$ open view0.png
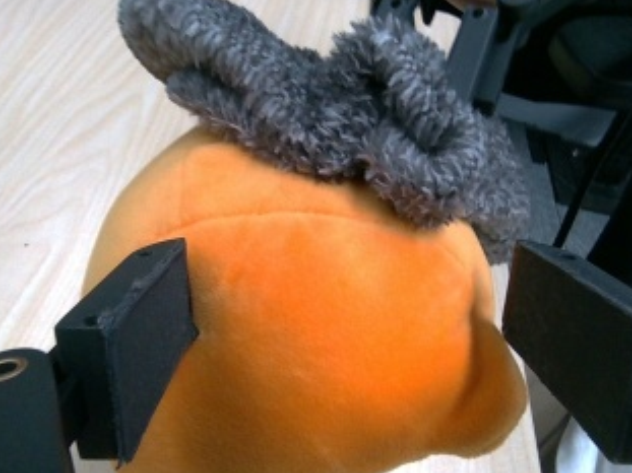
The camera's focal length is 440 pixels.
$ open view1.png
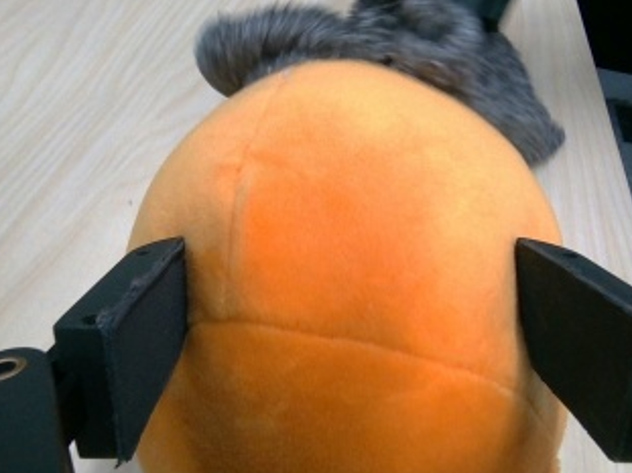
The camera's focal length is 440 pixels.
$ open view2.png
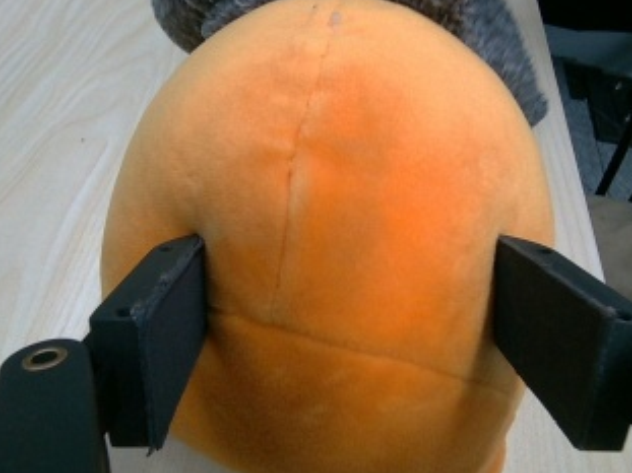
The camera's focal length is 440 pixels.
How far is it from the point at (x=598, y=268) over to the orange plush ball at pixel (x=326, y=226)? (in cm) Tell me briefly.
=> 16.4 centimetres
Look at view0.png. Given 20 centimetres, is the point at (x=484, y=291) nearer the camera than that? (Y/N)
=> Y.
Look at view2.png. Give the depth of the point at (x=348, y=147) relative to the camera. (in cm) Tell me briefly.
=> The depth is 7.9 centimetres.
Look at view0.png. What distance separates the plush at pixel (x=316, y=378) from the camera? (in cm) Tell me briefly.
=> Roughly 8.9 centimetres.
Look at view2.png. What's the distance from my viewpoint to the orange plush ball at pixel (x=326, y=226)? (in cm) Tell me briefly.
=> It's 7.8 centimetres away.
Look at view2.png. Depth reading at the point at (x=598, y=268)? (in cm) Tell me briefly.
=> Roughly 19.0 centimetres.
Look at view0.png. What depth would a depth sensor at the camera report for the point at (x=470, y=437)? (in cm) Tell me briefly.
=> Depth: 10.3 centimetres.
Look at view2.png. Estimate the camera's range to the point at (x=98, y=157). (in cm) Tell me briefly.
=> Maybe 20.2 centimetres.
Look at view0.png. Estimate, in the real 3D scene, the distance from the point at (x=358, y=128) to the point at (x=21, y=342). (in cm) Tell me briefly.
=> Roughly 16.8 centimetres.
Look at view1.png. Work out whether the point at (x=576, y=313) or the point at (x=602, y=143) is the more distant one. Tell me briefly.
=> It would be the point at (x=602, y=143).
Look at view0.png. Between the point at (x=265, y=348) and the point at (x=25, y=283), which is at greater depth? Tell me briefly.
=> The point at (x=25, y=283) is the farther one.
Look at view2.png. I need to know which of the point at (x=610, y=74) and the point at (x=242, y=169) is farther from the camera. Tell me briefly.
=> The more distant is the point at (x=610, y=74).
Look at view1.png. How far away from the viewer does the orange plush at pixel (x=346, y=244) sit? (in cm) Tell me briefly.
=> Its depth is about 8.0 centimetres.
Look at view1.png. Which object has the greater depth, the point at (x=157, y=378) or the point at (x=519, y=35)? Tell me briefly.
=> It's the point at (x=519, y=35).
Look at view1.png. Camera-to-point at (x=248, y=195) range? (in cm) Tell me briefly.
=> That's 8.2 centimetres.
